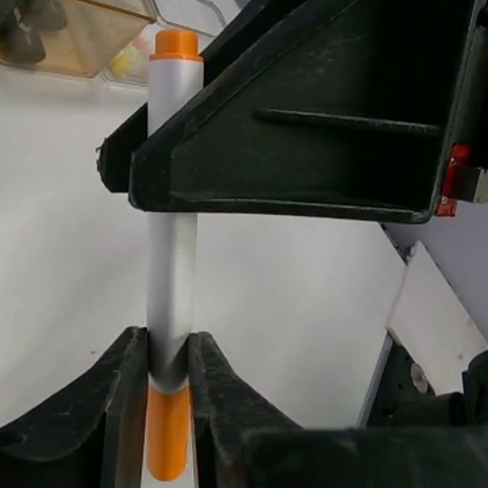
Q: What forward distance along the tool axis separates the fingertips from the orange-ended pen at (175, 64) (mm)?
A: Something like 32 mm.
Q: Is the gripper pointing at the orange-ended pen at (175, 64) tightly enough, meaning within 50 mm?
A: No
